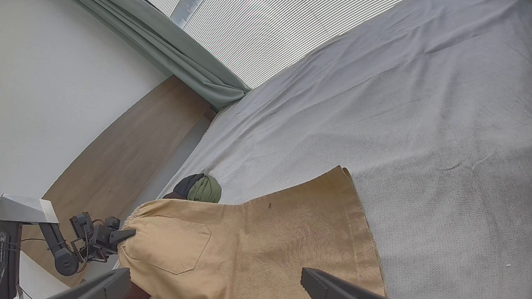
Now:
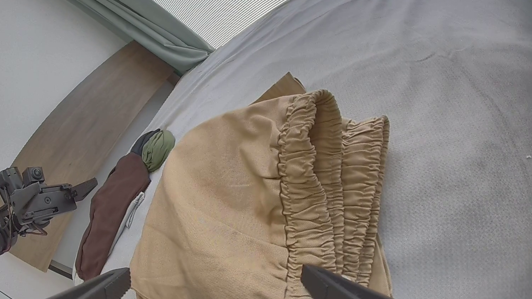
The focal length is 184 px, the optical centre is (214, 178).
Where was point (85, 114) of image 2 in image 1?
[126, 144]
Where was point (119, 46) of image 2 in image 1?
[160, 80]
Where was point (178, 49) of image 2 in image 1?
[216, 87]
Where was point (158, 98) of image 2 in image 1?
[195, 133]
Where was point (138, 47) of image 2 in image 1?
[177, 82]
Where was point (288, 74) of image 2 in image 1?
[339, 166]
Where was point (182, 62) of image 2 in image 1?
[219, 100]
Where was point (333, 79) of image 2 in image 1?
[376, 173]
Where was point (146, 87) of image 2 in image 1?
[184, 121]
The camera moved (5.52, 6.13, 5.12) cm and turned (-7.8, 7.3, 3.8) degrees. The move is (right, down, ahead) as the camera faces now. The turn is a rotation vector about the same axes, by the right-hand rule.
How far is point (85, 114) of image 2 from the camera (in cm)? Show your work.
Match in image 1: (126, 144)
Lens distortion: too large to triangulate
Depth by eye ≈ 83.9 cm
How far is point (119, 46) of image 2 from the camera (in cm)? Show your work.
Match in image 1: (160, 80)
Lens distortion: too large to triangulate
Depth by eye ≈ 103.1 cm
